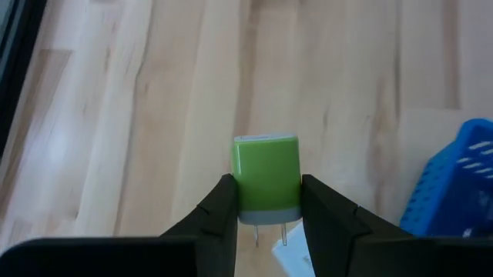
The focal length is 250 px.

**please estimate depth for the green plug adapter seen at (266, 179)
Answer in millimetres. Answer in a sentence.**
The z-distance from the camera to the green plug adapter seen at (266, 179) is 97 millimeters.

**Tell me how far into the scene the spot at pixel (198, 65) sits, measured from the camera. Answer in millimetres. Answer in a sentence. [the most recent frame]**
The estimated depth of the spot at pixel (198, 65) from the camera is 230 millimeters.

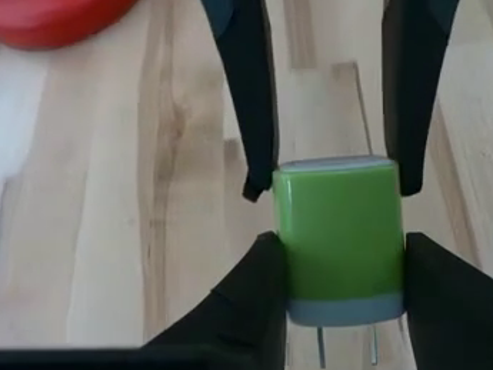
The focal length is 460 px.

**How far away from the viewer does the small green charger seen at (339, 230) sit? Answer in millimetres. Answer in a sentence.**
The small green charger seen at (339, 230) has a depth from the camera of 95 millimeters.

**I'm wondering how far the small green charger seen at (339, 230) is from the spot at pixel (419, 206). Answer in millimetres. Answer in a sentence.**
From the spot at pixel (419, 206) to the small green charger seen at (339, 230) it is 160 millimeters.

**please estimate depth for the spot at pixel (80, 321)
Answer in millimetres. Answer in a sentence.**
The camera is separated from the spot at pixel (80, 321) by 262 millimeters.

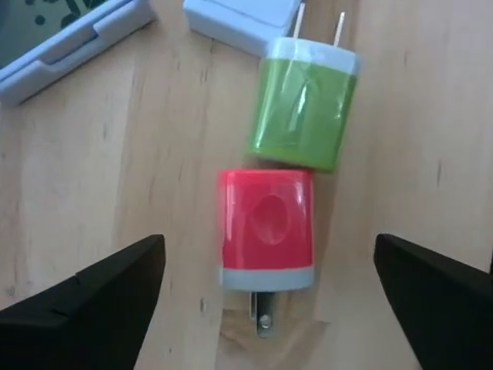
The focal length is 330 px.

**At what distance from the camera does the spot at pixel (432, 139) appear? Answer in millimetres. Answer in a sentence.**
The camera sees the spot at pixel (432, 139) at a depth of 122 millimeters.

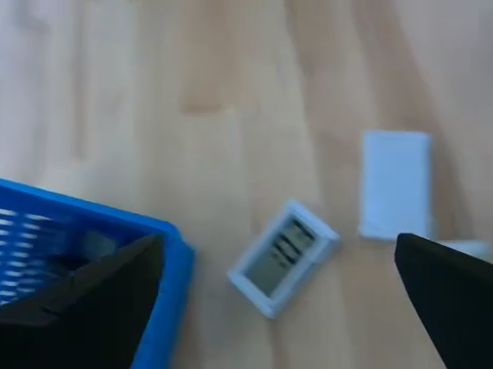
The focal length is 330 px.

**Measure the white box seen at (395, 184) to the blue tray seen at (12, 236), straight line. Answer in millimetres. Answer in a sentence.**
The distance of the white box seen at (395, 184) from the blue tray seen at (12, 236) is about 255 millimeters.

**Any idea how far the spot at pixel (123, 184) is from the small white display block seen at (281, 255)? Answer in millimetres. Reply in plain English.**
Straight-line distance, the spot at pixel (123, 184) to the small white display block seen at (281, 255): 133 millimeters.

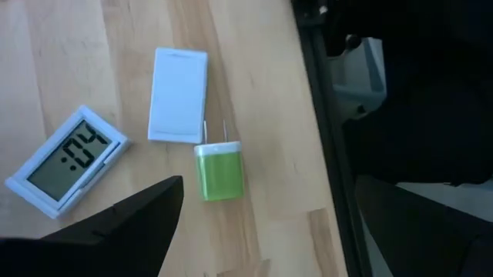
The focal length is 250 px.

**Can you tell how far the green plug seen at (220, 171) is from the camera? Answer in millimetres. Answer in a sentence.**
From the viewpoint of this photo, the green plug seen at (220, 171) is 147 millimeters away.

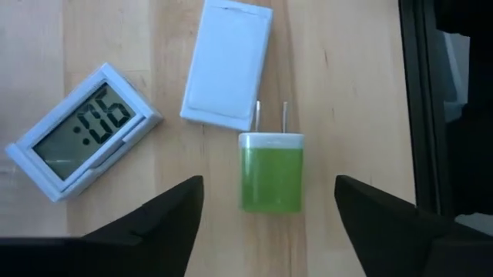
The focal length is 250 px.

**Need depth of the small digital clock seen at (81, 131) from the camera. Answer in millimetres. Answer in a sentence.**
The small digital clock seen at (81, 131) lies at roughly 116 millimeters from the camera.

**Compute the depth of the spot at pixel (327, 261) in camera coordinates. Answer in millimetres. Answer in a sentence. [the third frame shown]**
Seen from the camera, the spot at pixel (327, 261) lies at a depth of 122 millimeters.

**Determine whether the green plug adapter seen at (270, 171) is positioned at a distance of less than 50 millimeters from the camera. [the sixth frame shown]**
No

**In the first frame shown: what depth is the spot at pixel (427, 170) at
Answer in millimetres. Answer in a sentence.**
The spot at pixel (427, 170) has a depth from the camera of 169 millimeters.

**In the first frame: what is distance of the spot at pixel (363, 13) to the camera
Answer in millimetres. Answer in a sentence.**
The photo places the spot at pixel (363, 13) at a depth of 215 millimeters.

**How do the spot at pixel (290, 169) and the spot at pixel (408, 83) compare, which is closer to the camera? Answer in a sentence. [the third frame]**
Checking the spot at pixel (290, 169) against the spot at pixel (408, 83), the one with less depth is the spot at pixel (290, 169).

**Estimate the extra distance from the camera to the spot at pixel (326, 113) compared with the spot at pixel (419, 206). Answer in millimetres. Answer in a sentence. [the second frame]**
Seen from the camera, the spot at pixel (326, 113) lies further off than the spot at pixel (419, 206) by about 38 millimeters.

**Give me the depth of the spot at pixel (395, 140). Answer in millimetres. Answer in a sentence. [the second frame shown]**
Relative to the camera, the spot at pixel (395, 140) sits at a depth of 103 millimeters.

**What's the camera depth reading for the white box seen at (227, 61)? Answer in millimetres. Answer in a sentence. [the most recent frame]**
The white box seen at (227, 61) sits 116 millimeters from the camera.

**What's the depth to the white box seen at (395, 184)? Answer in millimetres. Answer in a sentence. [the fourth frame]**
The camera sees the white box seen at (395, 184) at a depth of 180 millimeters.

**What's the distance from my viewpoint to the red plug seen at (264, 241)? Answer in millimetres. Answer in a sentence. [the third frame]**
Judging by eye, the red plug seen at (264, 241) is 93 millimeters from the camera.

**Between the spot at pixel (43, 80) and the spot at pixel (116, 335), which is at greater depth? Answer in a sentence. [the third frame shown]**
Between the spot at pixel (116, 335) and the spot at pixel (43, 80), the one that lies farther from the camera is the spot at pixel (43, 80).

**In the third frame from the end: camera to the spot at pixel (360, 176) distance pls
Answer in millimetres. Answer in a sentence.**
The scene depth at the spot at pixel (360, 176) is 202 millimeters.

